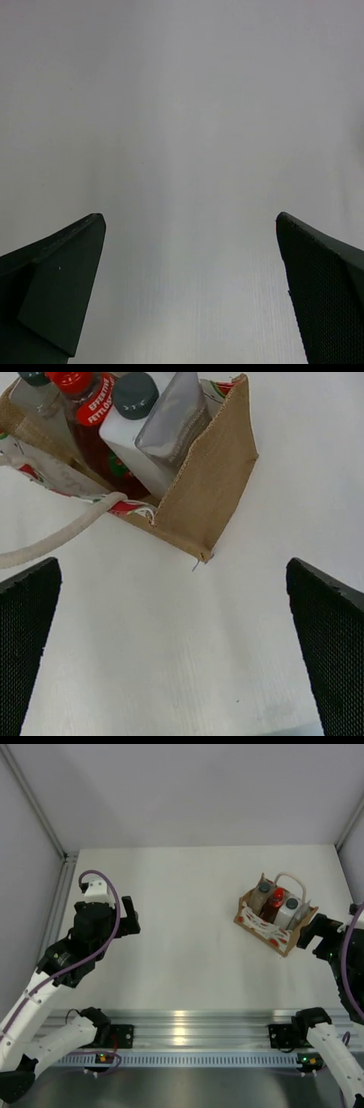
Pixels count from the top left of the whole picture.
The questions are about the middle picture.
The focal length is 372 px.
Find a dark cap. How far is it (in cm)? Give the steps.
Location: (134, 395)
Edges: (115, 405), (155, 385)
Size in pixels = √((155 − 115)² + (405 − 385)²) = 45 px
True size ≈ 3.3 cm
Depth = focal length × true size ÷ size in pixels = 372 × 3.3 ÷ 45 = 27.3 cm
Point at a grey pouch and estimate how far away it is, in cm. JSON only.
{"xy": [173, 410], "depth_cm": 25.8}
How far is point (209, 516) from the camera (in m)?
0.361
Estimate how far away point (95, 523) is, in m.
0.450
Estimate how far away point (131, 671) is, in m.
0.392
